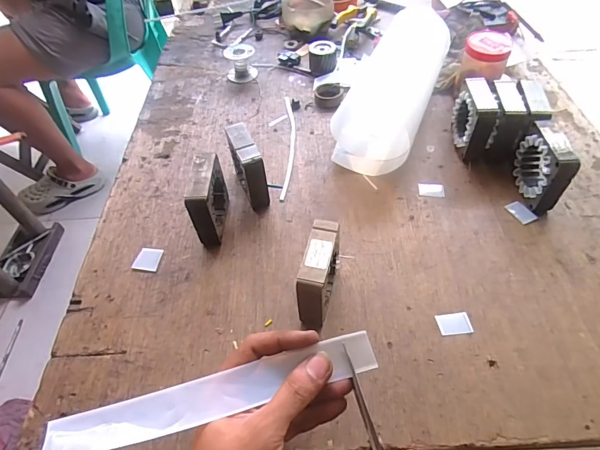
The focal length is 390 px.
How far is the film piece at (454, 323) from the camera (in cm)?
36.2
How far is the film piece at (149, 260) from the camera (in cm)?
42.7
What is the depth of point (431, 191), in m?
0.47
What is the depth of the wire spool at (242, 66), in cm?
63.7
